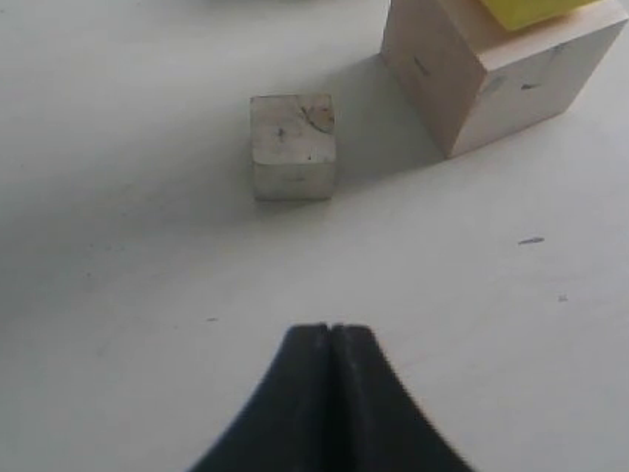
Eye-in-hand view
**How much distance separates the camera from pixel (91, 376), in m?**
0.333

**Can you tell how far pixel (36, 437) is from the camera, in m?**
0.322

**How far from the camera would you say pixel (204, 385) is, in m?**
0.334

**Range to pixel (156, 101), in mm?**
394

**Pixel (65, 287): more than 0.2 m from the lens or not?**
Yes

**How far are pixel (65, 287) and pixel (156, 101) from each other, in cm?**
11.1

